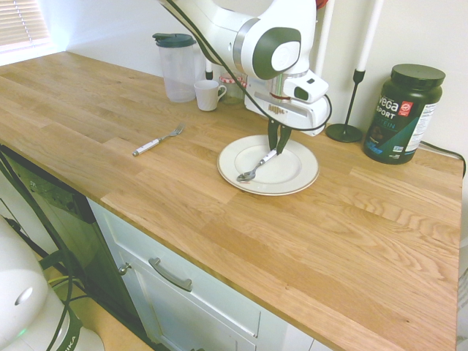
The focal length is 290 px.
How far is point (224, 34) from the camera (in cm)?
49.4
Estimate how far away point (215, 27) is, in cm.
50.5
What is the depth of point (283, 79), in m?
0.560
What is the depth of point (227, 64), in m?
0.524
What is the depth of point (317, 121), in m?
0.580
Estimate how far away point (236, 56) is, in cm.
48.8
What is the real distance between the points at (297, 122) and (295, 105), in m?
0.036
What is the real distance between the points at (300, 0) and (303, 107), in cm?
18.9
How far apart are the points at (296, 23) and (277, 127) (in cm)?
24.3
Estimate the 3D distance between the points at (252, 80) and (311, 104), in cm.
15.6
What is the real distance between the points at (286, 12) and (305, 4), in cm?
3.8
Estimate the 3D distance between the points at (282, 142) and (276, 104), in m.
0.098
